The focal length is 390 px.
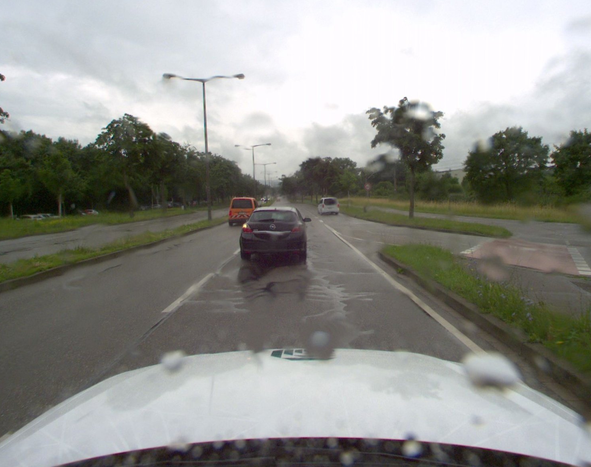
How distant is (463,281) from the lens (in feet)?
20.6

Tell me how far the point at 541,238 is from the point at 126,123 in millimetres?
41670

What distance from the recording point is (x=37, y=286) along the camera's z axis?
754cm

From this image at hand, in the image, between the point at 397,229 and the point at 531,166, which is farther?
the point at 531,166

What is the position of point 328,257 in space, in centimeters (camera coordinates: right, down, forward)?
(91, 62, 1061)

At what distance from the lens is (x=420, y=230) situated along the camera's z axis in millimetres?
20460

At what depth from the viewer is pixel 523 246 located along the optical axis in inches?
520

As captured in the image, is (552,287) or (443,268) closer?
(552,287)

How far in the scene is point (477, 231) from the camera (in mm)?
18096

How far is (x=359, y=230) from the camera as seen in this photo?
20.0 metres

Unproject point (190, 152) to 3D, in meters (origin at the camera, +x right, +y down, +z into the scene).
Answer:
(-17.69, -13.57, 64.88)

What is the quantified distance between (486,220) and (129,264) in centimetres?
2156

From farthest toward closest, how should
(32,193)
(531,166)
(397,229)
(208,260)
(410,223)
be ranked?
(32,193) → (531,166) → (410,223) → (397,229) → (208,260)

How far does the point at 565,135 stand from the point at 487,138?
32.3 ft

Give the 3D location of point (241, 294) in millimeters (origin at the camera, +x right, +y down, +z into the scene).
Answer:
(-1217, 1317, 8853)

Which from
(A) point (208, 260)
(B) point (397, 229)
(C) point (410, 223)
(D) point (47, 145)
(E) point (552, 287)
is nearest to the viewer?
(E) point (552, 287)

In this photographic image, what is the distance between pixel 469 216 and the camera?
27687mm

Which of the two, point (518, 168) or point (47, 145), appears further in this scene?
point (47, 145)

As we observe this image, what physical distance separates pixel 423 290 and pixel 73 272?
25.1 ft

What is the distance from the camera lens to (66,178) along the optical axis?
30.1 m

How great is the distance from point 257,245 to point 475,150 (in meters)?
56.8

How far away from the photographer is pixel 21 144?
197 ft

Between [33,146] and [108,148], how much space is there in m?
39.6
